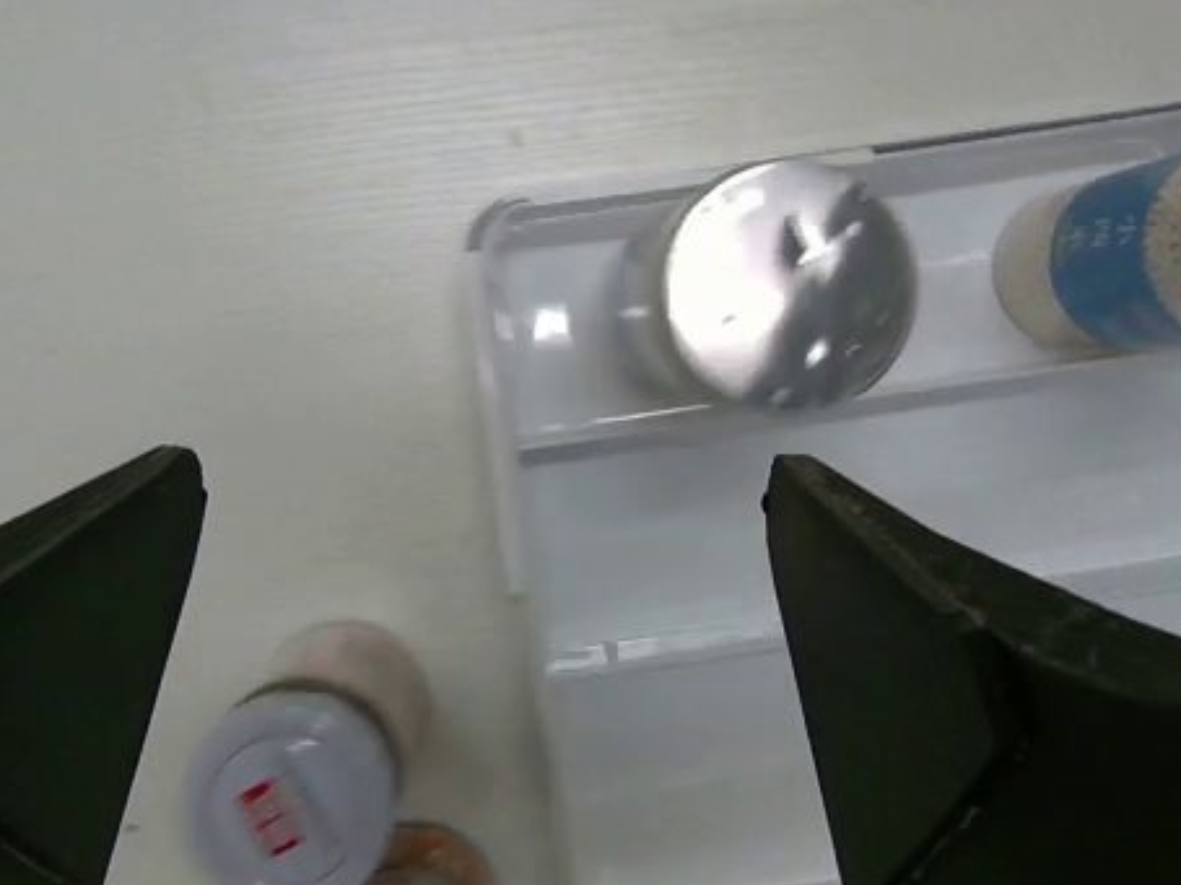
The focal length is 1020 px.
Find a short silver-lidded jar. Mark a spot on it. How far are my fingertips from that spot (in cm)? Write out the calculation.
Where the fingertips would meet: at (478, 475), depth ≈ 14.9 cm
Short silver-lidded jar: at (769, 297), depth ≈ 22.6 cm
Forward = object depth − fingertip depth = 22.6 − 14.9 = 7.7 cm
Right of the fingertips ≈ 6.2 cm
Down from the fingertips ≈ -3.1 cm
Straight-line distance = √(forward² + right² + down²) = √(7.7² + 6.2² + (-3.1)²) = 10.4 cm
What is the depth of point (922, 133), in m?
0.381
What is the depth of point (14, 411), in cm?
38.3
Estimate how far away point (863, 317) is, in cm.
22.7
